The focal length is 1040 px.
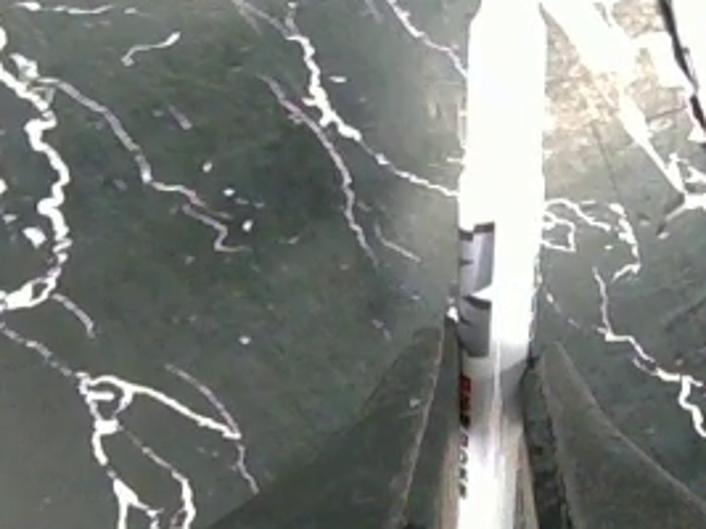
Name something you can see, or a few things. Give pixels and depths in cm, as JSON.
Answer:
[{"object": "blue pen", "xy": [501, 215], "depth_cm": 11.7}]

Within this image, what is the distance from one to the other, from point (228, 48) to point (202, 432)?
0.10 meters

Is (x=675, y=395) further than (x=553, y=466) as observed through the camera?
Yes

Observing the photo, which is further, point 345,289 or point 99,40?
point 345,289

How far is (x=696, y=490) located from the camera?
0.28 metres

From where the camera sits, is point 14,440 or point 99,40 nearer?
point 99,40

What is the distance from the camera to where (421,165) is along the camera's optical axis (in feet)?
0.81

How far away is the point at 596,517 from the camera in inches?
3.20

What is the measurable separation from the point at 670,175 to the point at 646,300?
0.03 m

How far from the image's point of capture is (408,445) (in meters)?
0.10

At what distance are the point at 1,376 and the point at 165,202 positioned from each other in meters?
0.06

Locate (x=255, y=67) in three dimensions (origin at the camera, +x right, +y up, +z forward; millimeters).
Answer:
(-22, 45, 240)

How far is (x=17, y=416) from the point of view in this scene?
0.878 ft

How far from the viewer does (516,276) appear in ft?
0.40

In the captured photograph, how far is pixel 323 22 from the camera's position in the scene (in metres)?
0.24

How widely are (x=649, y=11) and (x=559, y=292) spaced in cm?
7.3

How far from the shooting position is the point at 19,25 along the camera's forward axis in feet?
0.78

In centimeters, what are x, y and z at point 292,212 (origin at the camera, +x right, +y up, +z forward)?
(-1.4, 1.2, 25.2)
